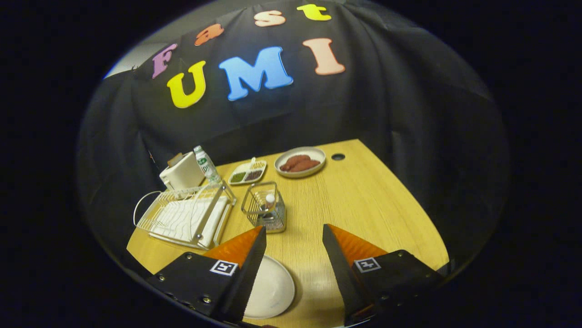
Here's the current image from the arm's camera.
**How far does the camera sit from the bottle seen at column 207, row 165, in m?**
0.535m

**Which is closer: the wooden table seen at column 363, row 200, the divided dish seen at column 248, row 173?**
the wooden table

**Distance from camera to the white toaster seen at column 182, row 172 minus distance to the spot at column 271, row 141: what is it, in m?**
-0.271m

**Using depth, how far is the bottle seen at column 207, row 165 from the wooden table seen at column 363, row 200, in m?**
0.580m

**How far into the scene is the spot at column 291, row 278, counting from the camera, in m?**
0.204m

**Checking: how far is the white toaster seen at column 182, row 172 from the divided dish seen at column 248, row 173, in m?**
0.293m

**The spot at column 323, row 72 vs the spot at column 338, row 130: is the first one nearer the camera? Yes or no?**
yes

